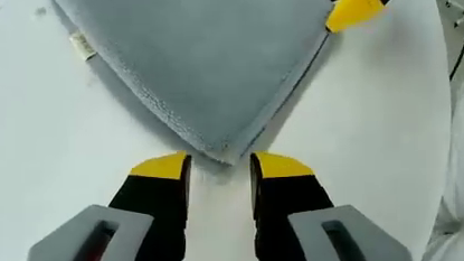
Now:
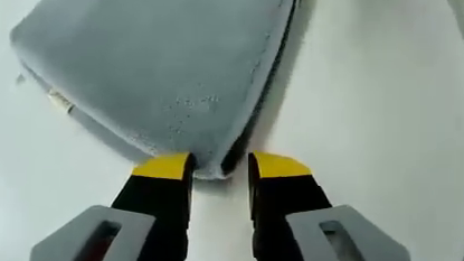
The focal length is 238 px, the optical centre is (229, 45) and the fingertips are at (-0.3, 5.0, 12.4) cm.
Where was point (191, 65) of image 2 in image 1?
[225, 58]
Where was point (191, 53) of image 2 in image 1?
[227, 48]
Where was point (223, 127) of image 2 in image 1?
[243, 121]
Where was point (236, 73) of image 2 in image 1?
[262, 80]
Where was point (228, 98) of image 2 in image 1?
[252, 97]
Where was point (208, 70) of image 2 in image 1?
[238, 67]
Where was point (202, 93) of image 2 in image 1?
[228, 86]
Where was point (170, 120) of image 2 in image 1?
[194, 99]
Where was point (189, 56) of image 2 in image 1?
[224, 50]
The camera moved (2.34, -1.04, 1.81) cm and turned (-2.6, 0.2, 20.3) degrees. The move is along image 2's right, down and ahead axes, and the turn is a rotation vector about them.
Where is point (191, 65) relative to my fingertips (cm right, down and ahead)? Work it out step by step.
Match in image 1: (225, 58)
Lens distortion: small
Corrected for the turn = (225, 58) rotated by (2.6, -0.2, -20.3) degrees = (227, 48)
Disparity in x = 227 − 191 = 36 px
Pixels from centre = 227 − 229 = -2 px
Depth = (focal length × move right − pixels from centre × move ahead) ÷ disparity = (238 × 2.34 − (-2) × 1.81) ÷ 36 = (556.92 − (-3.62)) ÷ 36 = 560.54 ÷ 36 = 15.6 cm
Right of the camera = (x − centre x) × depth ÷ focal length = (191 − 229) × 15.6 ÷ 238 = -2.5 cm
Down from the camera = (y − centre y) × depth ÷ focal length = (65 − 45) × 15.6 ÷ 238 = 1.3 cm
Offset = (right, down, depth) − fingertips = (-2.5, 1.3, 15.6) − (-0.3, 5.0, 12.4) = (-2.2, -3.7, 3.2) cm
If I closed now, would that point be between the fingertips? no
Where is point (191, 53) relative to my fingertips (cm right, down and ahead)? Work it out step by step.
Match in image 1: (227, 48)
Lens distortion: small
Corrected for the turn = (227, 48) rotated by (2.6, -0.2, -20.3) degrees = (225, 38)
Disparity in x = 225 − 191 = 34 px
Pixels from centre = 225 − 229 = -4 px
Depth = (focal length × move right − pixels from centre × move ahead) ÷ disparity = (238 × 2.34 − (-4) × 1.81) ÷ 34 = (556.92 − (-7.24)) ÷ 34 = 564.16 ÷ 34 = 16.6 cm
Right of the camera = (x − centre x) × depth ÷ focal length = (191 − 229) × 16.6 ÷ 238 = -2.7 cm
Down from the camera = (y − centre y) × depth ÷ focal length = (53 − 45) × 16.6 ÷ 238 = 0.6 cm
Offset = (right, down, depth) − fingertips = (-2.7, 0.6, 16.6) − (-0.3, 5.0, 12.4) = (-2.4, -4.4, 4.2) cm
If I closed now, would that point be between the fingertips? no
